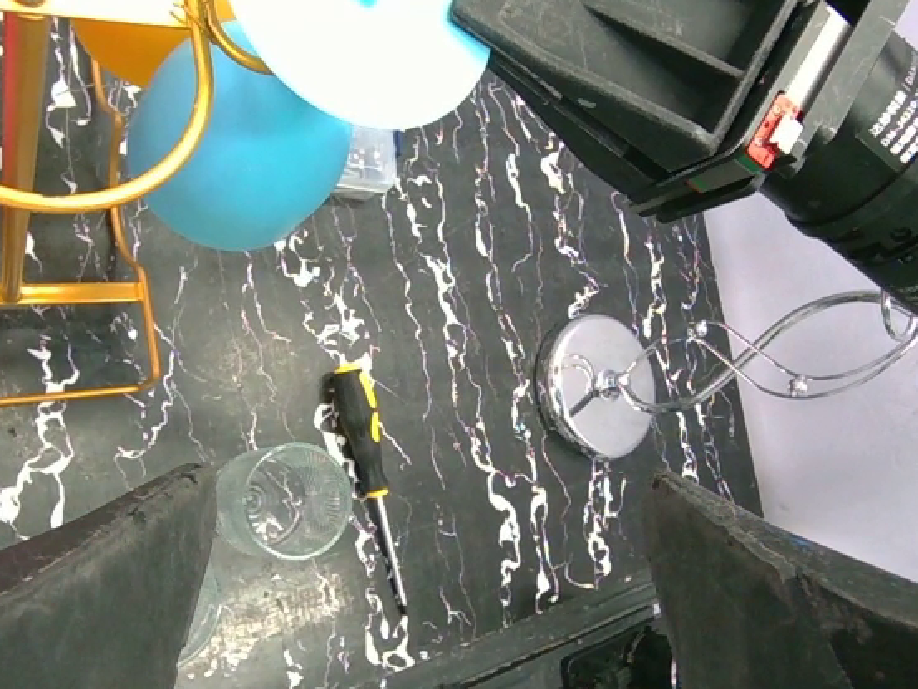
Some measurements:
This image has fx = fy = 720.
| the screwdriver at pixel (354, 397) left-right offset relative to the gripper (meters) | left by 0.06 |
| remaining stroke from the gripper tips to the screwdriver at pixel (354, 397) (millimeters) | 265 |
